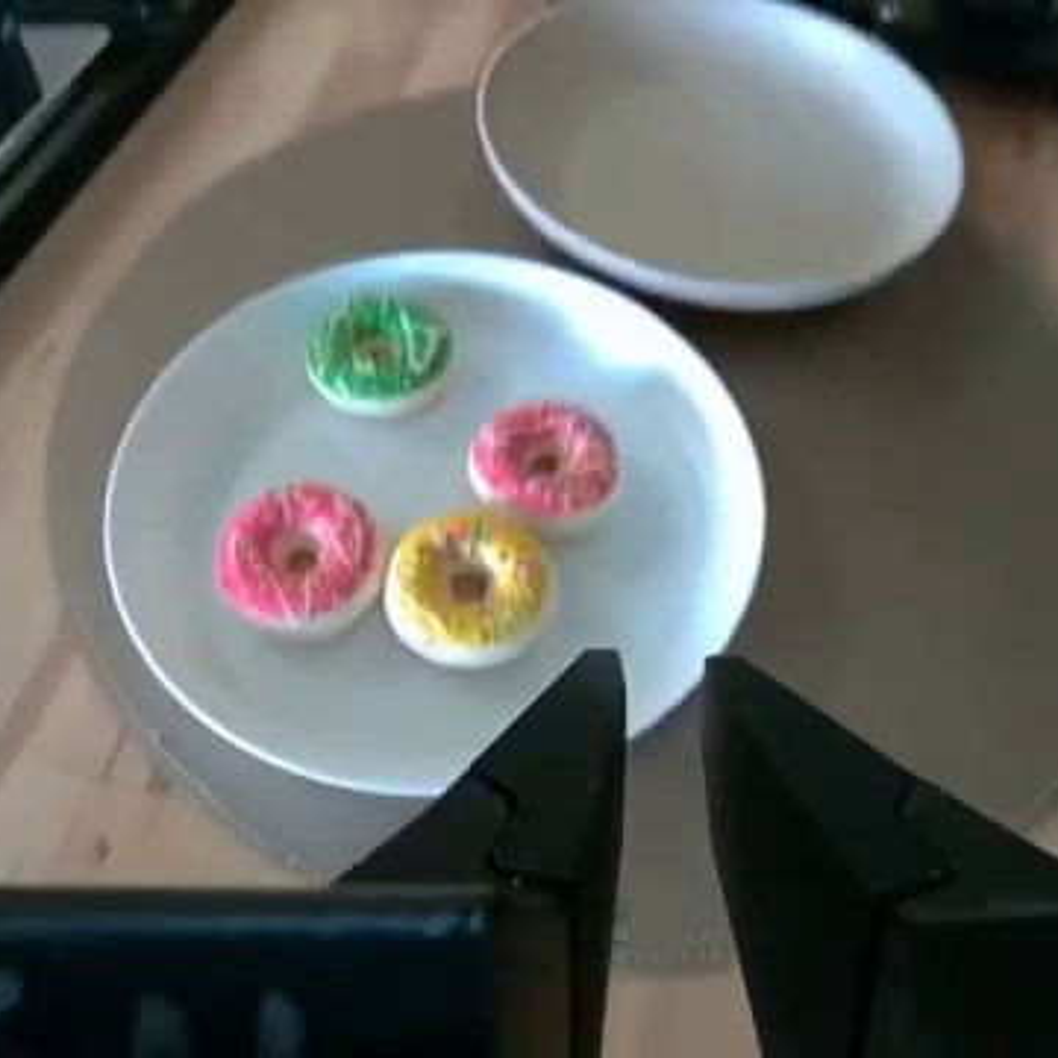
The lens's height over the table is 11 inches.
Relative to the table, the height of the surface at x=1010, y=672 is 0 inches.
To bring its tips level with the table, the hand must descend 7 inches.
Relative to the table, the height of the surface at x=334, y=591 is 1 inch.
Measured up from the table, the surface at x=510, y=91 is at 1 inch.
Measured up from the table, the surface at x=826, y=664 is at 0 inches.
